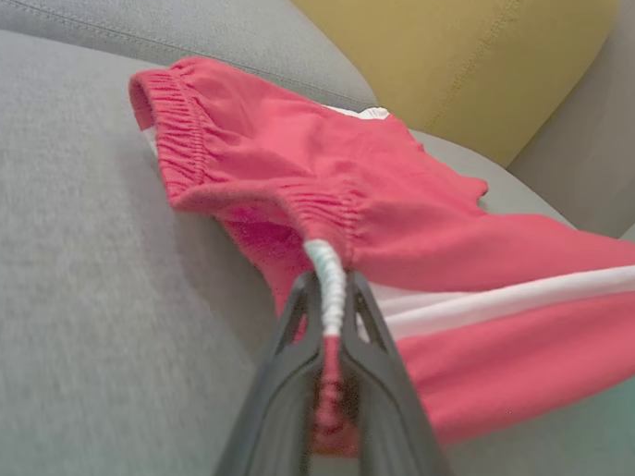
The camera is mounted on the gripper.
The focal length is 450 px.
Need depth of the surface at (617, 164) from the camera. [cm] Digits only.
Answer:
77.8
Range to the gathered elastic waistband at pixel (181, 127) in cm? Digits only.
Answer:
17.6
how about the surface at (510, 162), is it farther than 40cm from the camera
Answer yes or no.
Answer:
Yes.
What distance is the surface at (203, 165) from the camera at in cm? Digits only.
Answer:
17.0
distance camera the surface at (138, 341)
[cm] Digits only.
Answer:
13.8
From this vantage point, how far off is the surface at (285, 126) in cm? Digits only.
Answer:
21.7
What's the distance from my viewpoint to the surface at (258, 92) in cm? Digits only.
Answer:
22.1
